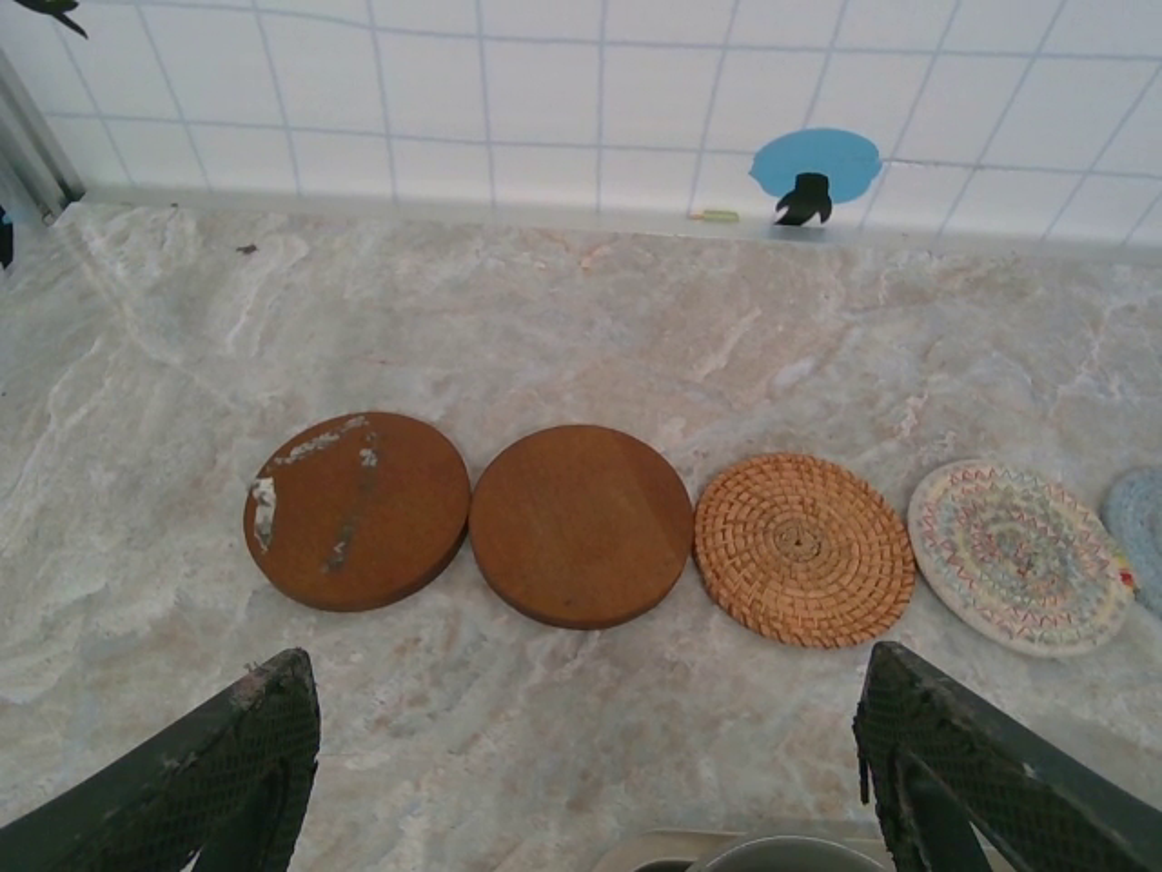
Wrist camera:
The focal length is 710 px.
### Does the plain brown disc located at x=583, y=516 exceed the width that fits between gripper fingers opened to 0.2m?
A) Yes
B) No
B) No

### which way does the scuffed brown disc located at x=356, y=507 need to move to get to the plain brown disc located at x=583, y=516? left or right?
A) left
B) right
B) right

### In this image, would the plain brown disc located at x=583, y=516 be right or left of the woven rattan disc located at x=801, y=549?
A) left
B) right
A) left

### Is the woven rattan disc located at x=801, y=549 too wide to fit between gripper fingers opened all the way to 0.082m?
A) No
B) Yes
B) Yes

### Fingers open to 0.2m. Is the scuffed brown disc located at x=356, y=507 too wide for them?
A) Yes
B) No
B) No

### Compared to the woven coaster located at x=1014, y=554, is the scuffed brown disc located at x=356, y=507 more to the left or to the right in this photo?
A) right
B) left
B) left

